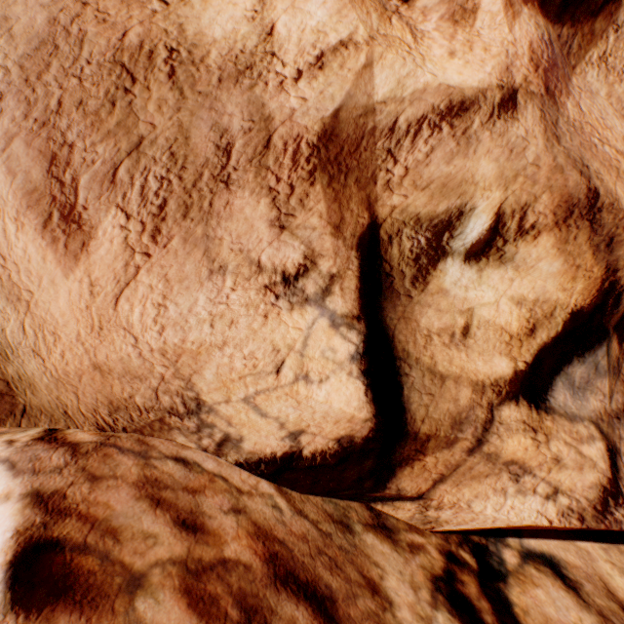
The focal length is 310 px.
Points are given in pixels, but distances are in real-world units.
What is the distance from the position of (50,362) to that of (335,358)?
7.58ft

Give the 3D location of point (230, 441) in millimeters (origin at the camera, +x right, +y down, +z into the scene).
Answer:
(-689, 1093, 2639)

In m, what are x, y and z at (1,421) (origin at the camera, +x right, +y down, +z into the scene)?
(-2.95, 1.04, 2.96)

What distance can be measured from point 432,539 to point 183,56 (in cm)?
462

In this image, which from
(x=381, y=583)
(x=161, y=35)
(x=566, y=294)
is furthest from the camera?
(x=566, y=294)

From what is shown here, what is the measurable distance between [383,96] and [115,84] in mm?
1888

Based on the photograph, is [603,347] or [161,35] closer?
[161,35]

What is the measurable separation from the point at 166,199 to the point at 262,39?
4.55ft

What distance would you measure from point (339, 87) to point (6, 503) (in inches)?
145

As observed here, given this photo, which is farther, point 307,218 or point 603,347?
point 603,347

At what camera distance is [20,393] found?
2.88 metres

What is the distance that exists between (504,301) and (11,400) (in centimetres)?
460

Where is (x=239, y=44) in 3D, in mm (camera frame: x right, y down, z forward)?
(-525, -1933, 2254)

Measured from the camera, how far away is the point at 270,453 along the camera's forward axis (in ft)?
8.69

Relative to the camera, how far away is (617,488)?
8.98ft

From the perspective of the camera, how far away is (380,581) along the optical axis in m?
2.41

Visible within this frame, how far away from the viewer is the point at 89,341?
2.39 metres

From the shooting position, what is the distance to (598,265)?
2701mm

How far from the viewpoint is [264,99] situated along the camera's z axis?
88.9 inches

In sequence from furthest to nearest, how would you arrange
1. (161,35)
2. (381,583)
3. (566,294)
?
(566,294) > (381,583) > (161,35)

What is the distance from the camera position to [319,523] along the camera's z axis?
2.69 m

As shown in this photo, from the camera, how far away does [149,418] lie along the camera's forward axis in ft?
8.66

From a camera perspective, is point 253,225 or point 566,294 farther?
point 566,294
